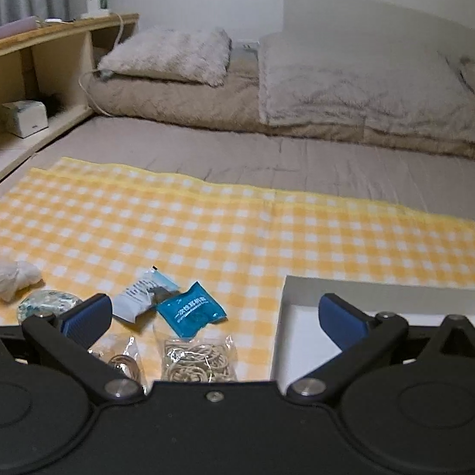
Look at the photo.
> Real-world size check: is the blue sachet or the white box at [25, 117] larger?
white box
> can you tell me if the white box at [25, 117] is down or up from the blue sachet in the picture?
up
> right or left: where does the white box at [25, 117] have to go to get to the blue sachet?
right
> Depth check: is the white box at [25, 117] closer to or farther from the camera than the blue sachet is? Answer closer or farther.
farther
